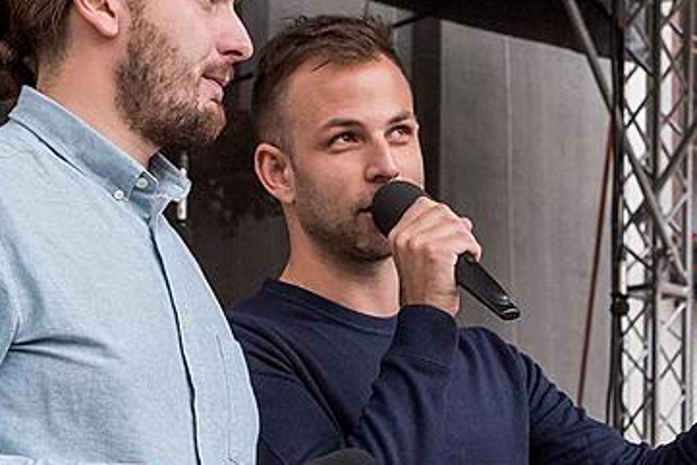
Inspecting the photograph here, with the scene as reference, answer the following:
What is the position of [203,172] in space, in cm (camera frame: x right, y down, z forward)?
(-40, -17, 683)

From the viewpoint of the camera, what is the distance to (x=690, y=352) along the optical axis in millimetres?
7222

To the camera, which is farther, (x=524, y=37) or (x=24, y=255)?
(x=524, y=37)

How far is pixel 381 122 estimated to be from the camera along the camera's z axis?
100 inches

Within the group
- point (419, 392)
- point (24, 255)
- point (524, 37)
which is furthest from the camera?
point (524, 37)

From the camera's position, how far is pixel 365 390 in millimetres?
2469

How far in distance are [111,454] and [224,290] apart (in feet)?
16.6

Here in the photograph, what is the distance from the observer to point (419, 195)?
7.83 feet

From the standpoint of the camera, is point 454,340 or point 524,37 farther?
point 524,37

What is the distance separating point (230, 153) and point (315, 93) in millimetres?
4345

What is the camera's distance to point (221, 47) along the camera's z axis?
6.35 feet

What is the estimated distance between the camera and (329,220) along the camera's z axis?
2.53m

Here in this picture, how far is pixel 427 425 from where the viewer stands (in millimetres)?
2251

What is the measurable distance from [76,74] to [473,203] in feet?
18.7

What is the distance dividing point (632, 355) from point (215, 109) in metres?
5.56

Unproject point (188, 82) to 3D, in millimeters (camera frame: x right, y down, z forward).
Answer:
(-125, -118, 1919)

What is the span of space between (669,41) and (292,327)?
19.7 feet

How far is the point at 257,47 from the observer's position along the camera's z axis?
7.21 meters

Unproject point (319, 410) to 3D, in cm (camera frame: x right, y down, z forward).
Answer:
(-3, 18, 243)

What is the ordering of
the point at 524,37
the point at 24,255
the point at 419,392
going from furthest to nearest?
the point at 524,37 → the point at 419,392 → the point at 24,255

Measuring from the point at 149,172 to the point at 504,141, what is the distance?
229 inches

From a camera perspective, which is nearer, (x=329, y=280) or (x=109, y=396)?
(x=109, y=396)

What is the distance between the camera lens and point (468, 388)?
8.20 feet
